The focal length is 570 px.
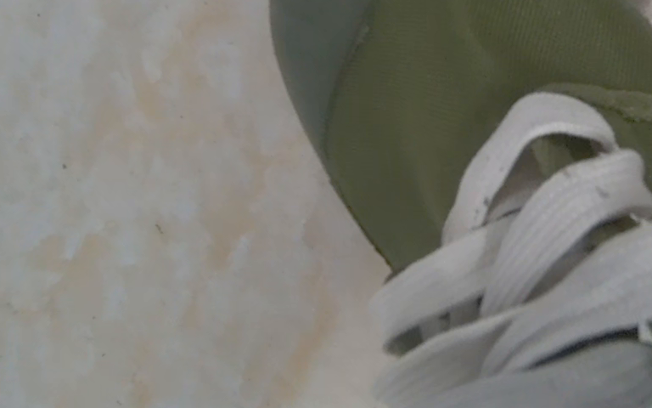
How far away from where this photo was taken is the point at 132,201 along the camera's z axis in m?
0.28

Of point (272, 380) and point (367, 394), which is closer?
point (367, 394)

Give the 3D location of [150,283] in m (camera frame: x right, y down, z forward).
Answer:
(-0.066, 0.029, 0.282)

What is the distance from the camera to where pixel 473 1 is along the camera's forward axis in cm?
14.1

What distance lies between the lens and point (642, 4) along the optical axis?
0.449 feet

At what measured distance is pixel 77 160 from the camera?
290mm

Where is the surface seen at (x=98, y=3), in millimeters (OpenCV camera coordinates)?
(-84, -76, 262)

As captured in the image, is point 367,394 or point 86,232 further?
point 86,232

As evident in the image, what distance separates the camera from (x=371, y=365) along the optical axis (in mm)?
223

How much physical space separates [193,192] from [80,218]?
6.6 cm

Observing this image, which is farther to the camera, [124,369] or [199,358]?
[124,369]

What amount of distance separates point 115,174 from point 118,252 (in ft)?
0.10

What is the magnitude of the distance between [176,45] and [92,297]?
118mm

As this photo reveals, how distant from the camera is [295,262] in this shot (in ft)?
0.77

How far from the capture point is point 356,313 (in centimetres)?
22.2

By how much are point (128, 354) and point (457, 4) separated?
0.22m

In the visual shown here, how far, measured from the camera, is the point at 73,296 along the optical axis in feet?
1.03

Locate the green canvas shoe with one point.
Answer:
(532, 40)
